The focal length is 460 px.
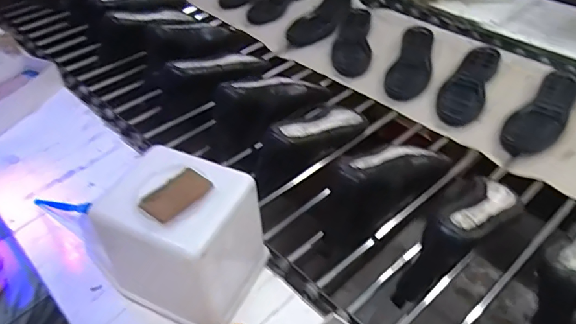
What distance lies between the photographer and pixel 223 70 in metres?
0.935

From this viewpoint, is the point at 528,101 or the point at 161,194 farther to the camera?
the point at 528,101

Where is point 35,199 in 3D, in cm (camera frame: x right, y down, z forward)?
(-40.5, 6.1, 74.1)

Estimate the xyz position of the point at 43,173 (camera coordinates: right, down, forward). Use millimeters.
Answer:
(-420, 19, 792)

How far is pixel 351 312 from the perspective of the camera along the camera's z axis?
2.045ft

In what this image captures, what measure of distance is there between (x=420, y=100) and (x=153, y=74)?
0.584 m

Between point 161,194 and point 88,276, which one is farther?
point 88,276

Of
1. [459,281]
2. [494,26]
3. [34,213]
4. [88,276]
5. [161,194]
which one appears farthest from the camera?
[494,26]

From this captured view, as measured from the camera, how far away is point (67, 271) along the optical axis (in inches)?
25.35

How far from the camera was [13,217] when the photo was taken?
71.2 cm

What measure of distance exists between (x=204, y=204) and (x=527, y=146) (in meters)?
0.633

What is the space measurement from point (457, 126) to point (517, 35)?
1.288 feet

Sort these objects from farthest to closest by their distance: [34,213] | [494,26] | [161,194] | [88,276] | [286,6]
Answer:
[286,6], [494,26], [34,213], [88,276], [161,194]

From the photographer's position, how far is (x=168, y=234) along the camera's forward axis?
0.480 metres

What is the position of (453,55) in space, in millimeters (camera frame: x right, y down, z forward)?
(369, -238, 1029)

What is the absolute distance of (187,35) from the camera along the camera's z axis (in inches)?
40.14

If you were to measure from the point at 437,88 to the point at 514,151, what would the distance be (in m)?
0.213

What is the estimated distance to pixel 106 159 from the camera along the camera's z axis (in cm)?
80.0

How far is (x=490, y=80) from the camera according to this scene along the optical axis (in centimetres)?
97.0

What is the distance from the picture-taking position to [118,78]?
1.078 meters

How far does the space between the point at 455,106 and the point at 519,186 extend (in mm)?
213

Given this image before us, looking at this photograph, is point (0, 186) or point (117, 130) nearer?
point (0, 186)

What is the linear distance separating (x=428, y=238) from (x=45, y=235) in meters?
0.552
